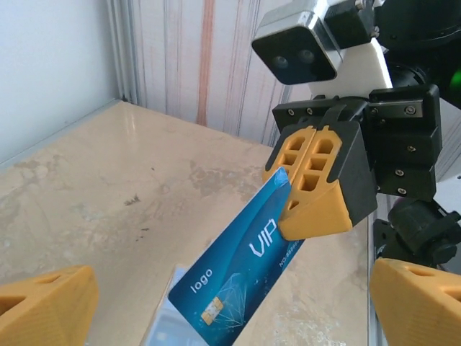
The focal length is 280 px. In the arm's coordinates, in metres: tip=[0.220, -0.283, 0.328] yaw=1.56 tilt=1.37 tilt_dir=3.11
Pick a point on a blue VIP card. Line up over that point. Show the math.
Blue VIP card: at (237, 282)
Going straight down, the gripper lands at: (217, 337)
Error right in the picture ~ 0.008 m
Error up in the picture ~ 0.021 m
Picture right, in the arm's axes = (cos(yaw), sin(yaw)) = (cos(1.56), sin(1.56)) = (0.011, 1.000)
Picture up, in the arm's axes = (-sin(yaw), cos(yaw)) = (-1.000, 0.011)
Move = error right * picture right + error up * picture up = 0.008 * (0.011, 1.000) + 0.021 * (-1.000, 0.011) = (-0.021, 0.008) m
Goal = tip + move = (0.220, -0.283) + (-0.021, 0.008) = (0.199, -0.275) m
Distance to move = sqrt((-0.021)**2 + 0.008**2) = 0.022 m
Already lined up (within 0.02 m)? 0.022 >= 0.02, so no
